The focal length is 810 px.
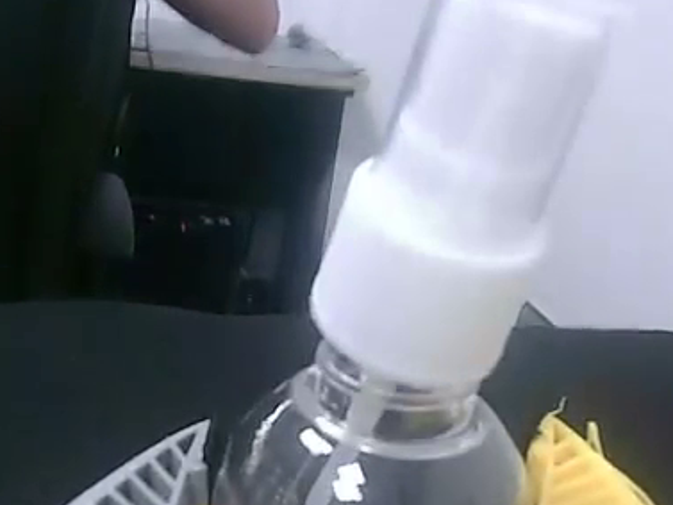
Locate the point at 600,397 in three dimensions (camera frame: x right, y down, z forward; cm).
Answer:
(11.1, 6.1, 34.4)

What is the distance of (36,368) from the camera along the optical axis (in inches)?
11.42

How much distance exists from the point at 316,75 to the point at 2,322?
51.41 inches

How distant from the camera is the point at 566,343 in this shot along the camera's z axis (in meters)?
0.389

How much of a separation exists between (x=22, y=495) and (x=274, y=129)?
144.2 centimetres

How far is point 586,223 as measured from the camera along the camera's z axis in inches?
49.19

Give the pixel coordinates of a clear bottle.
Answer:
[370, 475]

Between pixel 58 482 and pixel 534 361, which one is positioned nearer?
pixel 58 482

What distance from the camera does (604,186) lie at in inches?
47.58

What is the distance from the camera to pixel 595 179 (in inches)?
48.49

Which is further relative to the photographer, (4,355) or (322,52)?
(322,52)

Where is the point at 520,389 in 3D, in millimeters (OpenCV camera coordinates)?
(76, 57, 337)

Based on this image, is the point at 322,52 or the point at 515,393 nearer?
the point at 515,393

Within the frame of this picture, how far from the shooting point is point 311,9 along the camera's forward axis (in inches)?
68.36

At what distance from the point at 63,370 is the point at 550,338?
0.742 ft

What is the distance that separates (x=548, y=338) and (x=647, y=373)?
46 millimetres

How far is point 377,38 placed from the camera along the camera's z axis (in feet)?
5.653

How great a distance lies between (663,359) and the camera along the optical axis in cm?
39.1
